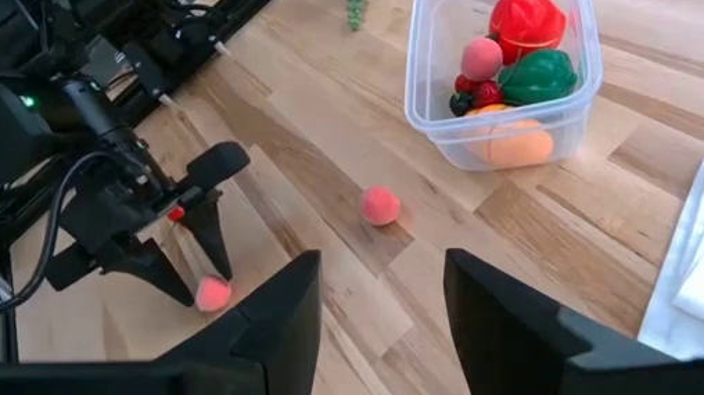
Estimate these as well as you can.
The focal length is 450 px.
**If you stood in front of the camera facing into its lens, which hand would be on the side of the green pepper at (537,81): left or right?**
Left.

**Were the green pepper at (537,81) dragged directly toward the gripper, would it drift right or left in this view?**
Left.

